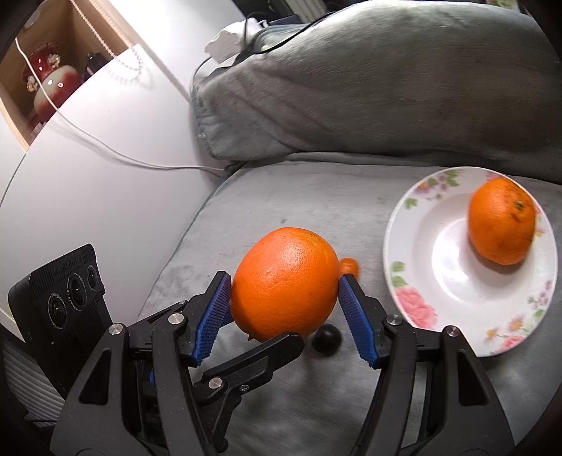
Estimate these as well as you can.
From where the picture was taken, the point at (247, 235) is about 12.4 inches away.
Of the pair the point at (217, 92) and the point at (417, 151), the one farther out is the point at (217, 92).
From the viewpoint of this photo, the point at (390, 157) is 10.1 inches away.
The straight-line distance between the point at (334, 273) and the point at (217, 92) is 14.0 inches.
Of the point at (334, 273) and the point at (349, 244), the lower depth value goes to the point at (334, 273).
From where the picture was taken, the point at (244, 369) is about 3.3 inches away.
